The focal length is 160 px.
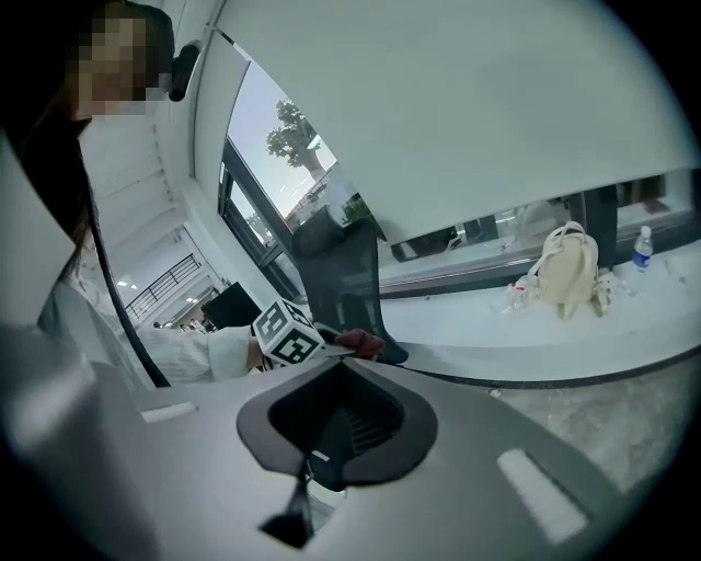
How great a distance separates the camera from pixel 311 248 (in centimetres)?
77.3

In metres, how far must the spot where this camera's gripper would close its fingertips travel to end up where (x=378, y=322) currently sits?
0.511

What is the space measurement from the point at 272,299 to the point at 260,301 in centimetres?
15.9

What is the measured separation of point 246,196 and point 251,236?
27.82 inches

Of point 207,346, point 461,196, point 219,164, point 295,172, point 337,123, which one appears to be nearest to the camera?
point 207,346

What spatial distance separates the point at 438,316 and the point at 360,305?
360mm

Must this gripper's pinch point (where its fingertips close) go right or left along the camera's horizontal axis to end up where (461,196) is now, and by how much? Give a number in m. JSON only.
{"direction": "right", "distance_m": 0.344}

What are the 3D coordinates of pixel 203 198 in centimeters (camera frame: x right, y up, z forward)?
(-181.2, 97.3, 157.5)

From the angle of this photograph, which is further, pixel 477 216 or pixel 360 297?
pixel 360 297

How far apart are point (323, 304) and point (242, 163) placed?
133.5 centimetres

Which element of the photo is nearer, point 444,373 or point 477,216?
point 477,216

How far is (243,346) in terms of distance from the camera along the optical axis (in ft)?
0.717

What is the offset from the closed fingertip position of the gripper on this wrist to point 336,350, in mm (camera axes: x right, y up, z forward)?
(-13, -88, 192)

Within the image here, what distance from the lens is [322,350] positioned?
27.4 cm

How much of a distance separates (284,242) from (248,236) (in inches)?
35.45

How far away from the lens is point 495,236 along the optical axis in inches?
27.14

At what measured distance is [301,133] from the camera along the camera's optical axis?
25.31 inches

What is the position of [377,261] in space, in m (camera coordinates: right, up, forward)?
(0.108, 0.053, 0.588)

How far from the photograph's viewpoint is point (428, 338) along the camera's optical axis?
0.622 meters

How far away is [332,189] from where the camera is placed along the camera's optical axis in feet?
2.609

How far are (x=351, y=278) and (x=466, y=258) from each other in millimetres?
651

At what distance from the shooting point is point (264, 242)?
1.643m

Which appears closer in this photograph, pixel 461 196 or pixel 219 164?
pixel 461 196

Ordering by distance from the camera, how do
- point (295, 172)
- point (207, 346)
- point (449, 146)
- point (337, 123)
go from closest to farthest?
1. point (207, 346)
2. point (449, 146)
3. point (337, 123)
4. point (295, 172)

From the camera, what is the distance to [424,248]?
1055mm

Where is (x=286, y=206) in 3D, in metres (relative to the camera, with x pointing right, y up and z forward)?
(-0.443, 0.508, 1.117)

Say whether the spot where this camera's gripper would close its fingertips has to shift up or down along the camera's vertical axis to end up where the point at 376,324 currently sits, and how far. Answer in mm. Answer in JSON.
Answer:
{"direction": "down", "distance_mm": 128}
